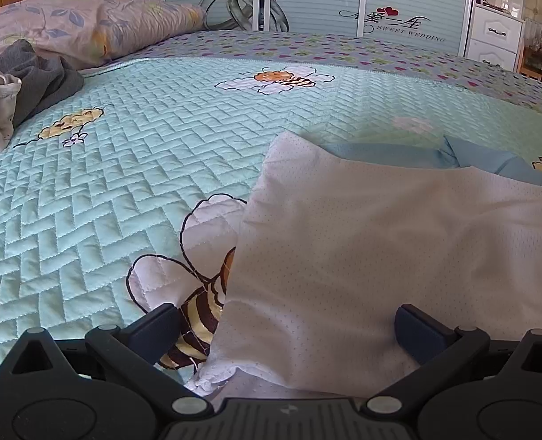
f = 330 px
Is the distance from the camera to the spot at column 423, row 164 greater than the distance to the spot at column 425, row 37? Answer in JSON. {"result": false}
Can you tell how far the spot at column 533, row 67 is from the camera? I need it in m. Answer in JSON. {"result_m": 2.34}
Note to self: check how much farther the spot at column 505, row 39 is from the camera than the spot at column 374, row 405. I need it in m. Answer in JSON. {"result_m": 1.46}
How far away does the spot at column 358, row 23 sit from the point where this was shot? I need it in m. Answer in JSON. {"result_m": 1.77}
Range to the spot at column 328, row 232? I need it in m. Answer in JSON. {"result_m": 0.17}
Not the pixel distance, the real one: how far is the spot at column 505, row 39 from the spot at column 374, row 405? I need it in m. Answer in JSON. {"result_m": 2.42}
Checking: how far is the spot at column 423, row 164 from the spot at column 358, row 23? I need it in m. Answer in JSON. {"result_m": 1.97}
